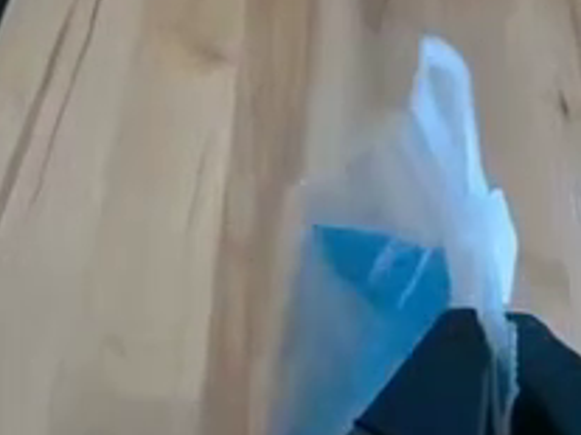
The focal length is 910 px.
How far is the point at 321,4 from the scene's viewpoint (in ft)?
1.383

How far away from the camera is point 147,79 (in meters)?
0.379

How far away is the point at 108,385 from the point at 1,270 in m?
0.056

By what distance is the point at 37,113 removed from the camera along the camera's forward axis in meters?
0.361

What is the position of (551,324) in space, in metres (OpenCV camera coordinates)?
(0.098, 0.040, 0.331)

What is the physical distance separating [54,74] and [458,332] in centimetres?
30.6

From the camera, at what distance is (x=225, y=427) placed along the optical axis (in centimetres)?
29.3

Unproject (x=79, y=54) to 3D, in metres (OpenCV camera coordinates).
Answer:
(-0.084, -0.067, 0.382)

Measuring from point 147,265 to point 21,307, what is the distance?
0.142ft

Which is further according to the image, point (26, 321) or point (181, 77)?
point (181, 77)

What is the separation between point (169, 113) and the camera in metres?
0.369

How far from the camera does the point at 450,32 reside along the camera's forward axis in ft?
1.388

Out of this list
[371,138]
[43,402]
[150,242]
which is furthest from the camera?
[371,138]

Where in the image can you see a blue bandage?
(369,276)

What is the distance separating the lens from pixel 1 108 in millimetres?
360

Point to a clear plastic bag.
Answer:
[419,234]

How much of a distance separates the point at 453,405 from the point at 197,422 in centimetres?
22.5

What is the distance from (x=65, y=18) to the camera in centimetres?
39.3

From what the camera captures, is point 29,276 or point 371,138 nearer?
point 29,276
